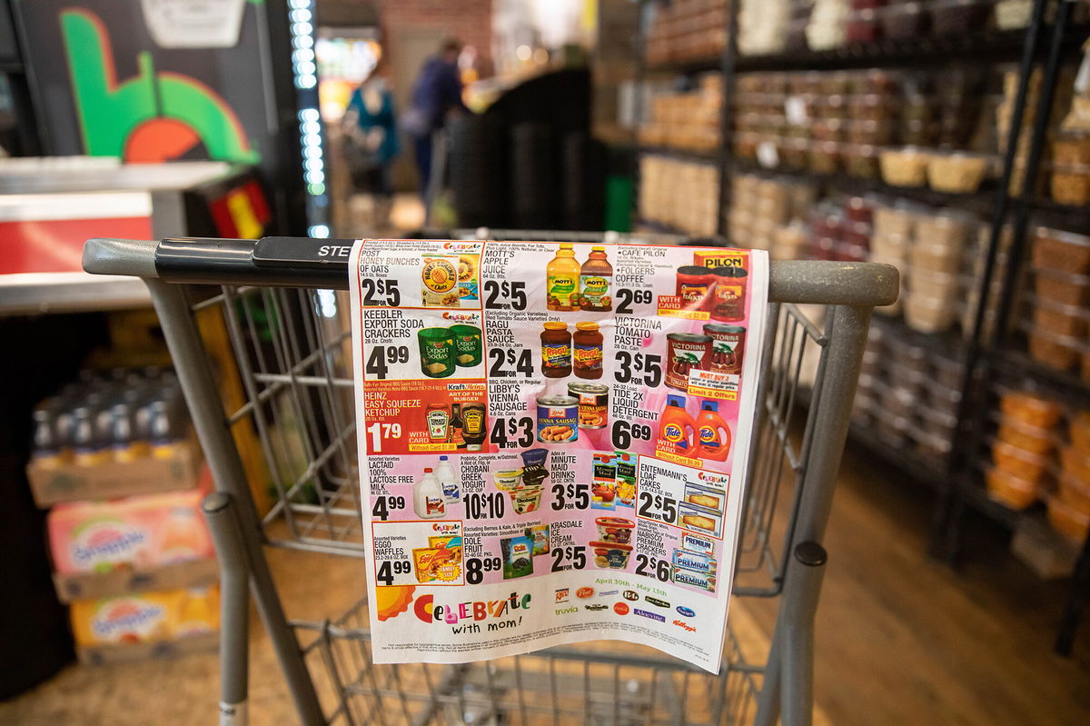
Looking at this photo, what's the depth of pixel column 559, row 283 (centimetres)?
About 69.6 centimeters.
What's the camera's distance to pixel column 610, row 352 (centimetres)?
About 71.6 centimeters.
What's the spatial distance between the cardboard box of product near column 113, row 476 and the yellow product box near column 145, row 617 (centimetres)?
About 23.0 centimeters.
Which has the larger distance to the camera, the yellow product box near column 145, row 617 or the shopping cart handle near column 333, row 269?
The yellow product box.
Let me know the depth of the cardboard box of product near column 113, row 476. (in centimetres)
About 128.8 centimeters.
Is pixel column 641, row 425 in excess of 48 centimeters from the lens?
Yes.
